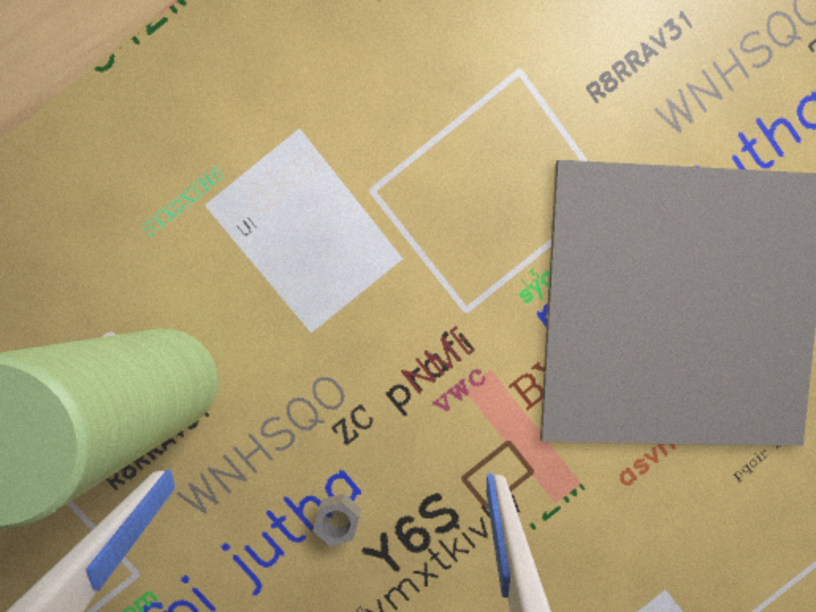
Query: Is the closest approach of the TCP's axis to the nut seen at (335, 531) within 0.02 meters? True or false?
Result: False.
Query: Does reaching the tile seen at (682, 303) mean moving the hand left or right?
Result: Should be right.
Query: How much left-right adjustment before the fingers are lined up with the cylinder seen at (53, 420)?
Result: 4.3 centimeters left or so.
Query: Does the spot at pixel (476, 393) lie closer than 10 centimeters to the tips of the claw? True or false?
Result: True.
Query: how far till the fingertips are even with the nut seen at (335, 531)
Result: 2.7 centimeters forward.
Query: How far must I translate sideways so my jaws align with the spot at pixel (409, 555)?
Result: Roughly 1.6 centimeters right.
